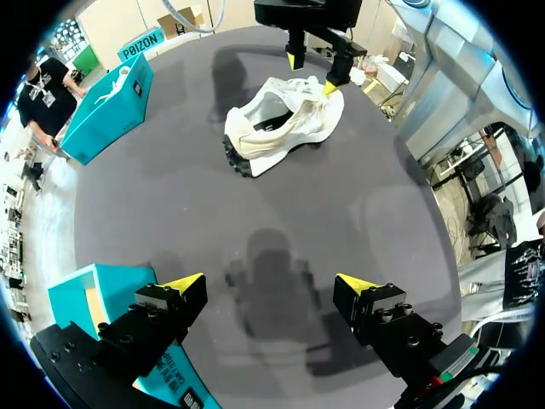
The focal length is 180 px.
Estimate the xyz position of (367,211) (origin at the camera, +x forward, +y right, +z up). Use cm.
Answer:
(30.2, 18.0, -0.6)

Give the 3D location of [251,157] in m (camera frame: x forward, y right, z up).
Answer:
(0.290, -0.032, 0.085)

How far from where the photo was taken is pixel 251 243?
0.943ft

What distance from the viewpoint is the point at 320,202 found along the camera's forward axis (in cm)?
30.8

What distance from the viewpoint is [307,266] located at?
276mm

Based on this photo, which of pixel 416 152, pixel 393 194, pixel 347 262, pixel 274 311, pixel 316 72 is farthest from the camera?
pixel 416 152

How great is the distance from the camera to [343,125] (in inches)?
14.25

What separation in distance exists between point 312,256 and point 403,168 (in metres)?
0.303

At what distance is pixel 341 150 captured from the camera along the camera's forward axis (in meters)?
0.341

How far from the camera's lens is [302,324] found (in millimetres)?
247

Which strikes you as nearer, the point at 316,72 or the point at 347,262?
the point at 347,262

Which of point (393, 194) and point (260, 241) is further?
point (393, 194)

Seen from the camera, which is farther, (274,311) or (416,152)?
(416,152)

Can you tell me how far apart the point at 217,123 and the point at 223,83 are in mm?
174

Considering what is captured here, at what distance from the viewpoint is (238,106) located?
37.9 cm

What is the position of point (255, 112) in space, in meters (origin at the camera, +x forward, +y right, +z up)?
(0.278, -0.026, 0.166)

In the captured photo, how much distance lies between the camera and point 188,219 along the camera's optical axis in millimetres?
299

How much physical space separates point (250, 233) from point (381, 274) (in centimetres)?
24.8

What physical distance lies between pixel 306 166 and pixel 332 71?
0.610ft

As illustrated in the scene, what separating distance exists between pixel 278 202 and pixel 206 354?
1.011 feet

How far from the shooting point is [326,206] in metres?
0.305

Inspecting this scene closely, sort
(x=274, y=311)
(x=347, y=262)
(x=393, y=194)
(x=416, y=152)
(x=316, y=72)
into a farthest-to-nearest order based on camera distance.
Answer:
(x=416, y=152) → (x=316, y=72) → (x=393, y=194) → (x=347, y=262) → (x=274, y=311)

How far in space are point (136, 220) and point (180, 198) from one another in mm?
117
